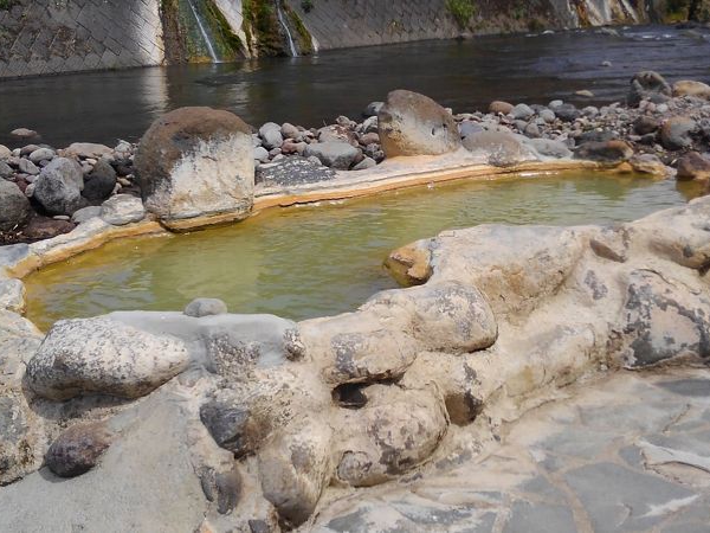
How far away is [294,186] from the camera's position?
22.8 feet

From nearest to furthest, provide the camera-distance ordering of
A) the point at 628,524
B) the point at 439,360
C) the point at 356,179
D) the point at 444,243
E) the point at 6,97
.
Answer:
the point at 628,524 → the point at 439,360 → the point at 444,243 → the point at 356,179 → the point at 6,97

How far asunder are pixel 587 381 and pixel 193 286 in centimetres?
233

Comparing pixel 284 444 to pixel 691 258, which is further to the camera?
pixel 691 258

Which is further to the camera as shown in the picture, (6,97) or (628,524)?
(6,97)

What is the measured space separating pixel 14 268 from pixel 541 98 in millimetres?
10396

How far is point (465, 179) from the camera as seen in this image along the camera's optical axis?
7.72m

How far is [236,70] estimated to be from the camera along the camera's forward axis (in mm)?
17937

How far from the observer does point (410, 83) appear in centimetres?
1606

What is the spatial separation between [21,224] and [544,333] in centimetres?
500

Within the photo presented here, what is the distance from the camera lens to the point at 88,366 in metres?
3.05

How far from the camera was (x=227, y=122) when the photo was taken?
21.0 ft

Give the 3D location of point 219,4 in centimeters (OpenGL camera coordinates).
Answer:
(-316, 610, -1944)

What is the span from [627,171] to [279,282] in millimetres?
4614

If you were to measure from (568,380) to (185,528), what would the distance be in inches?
75.6

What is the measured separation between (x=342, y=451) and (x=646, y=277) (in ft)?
6.30

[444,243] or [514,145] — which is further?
[514,145]

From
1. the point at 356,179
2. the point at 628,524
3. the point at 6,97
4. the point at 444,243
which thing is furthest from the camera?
the point at 6,97

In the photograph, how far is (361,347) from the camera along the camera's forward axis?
3250mm

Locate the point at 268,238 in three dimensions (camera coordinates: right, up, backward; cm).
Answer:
(-62, 20, -597)

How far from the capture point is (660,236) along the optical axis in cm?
430

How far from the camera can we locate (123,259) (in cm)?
562

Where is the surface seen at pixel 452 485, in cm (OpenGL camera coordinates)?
(37, -82, -315)
